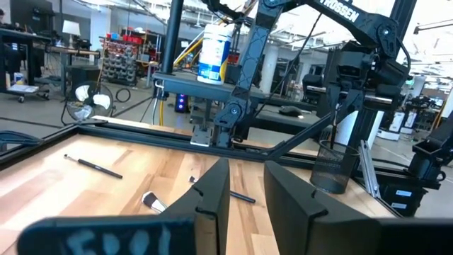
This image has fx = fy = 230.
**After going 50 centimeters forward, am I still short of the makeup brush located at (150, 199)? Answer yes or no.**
no

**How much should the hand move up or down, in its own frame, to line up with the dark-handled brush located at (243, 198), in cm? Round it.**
down 21 centimeters

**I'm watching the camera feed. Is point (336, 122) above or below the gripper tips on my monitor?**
above

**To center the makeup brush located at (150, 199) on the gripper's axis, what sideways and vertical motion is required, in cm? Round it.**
left 13 centimeters / down 17 centimeters

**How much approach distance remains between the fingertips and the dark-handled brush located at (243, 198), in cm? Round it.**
26 centimeters

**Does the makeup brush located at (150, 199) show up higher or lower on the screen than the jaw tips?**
lower

